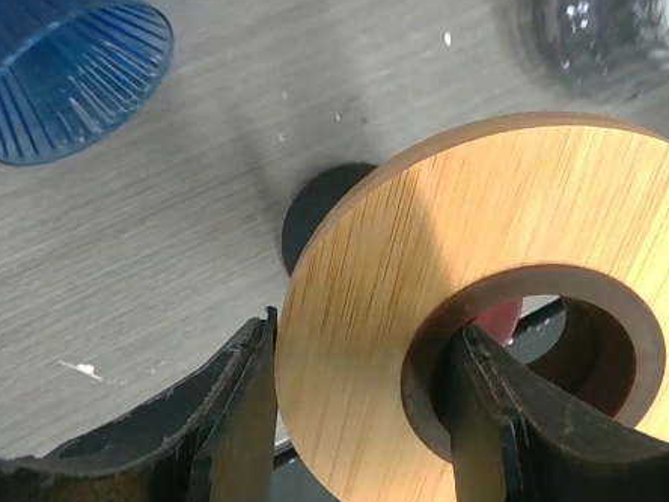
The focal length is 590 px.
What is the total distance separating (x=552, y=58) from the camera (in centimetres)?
33.9

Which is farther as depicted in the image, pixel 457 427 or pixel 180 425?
pixel 457 427

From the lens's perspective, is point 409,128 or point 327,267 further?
point 409,128

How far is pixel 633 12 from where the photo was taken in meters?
0.285

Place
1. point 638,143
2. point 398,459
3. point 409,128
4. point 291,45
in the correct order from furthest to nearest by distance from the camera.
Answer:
point 409,128 > point 291,45 > point 398,459 > point 638,143

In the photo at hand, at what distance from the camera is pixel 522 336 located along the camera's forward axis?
0.403m

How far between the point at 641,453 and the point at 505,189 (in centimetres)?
6.1

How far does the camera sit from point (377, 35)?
0.332 metres

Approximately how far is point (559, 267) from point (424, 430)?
50 millimetres

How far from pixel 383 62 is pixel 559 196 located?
0.245m

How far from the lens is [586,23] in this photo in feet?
1.020

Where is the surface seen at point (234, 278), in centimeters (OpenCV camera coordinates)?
(-5.7, 1.6, 34.3)

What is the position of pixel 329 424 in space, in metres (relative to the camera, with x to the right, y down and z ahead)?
(-0.001, 0.041, 0.139)

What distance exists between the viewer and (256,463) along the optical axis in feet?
0.369

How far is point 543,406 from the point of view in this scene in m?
0.083

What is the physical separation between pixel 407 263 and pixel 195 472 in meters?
0.061

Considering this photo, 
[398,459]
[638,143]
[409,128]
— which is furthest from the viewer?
[409,128]

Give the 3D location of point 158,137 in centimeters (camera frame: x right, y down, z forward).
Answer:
(-9.1, -5.9, 31.7)

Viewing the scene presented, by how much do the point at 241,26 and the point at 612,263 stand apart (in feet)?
0.829

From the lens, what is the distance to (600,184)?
111 millimetres

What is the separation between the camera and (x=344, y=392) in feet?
0.443

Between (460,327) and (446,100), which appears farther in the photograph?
(446,100)

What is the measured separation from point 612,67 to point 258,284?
0.234 meters
